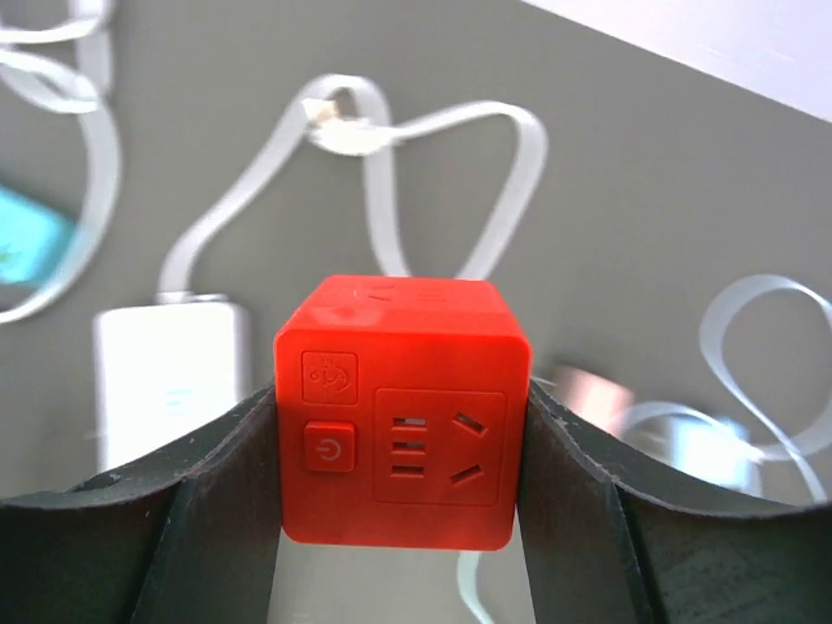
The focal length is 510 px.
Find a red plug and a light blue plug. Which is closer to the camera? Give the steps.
Red plug: pixel (403, 371), depth ≈ 11.6 cm
Light blue plug: pixel (35, 234), depth ≈ 31.7 cm
Compare the depths: 11.6 < 31.7
Answer: red plug
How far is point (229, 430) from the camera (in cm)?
9.9
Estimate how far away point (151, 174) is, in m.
0.353
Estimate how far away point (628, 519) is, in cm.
6.8
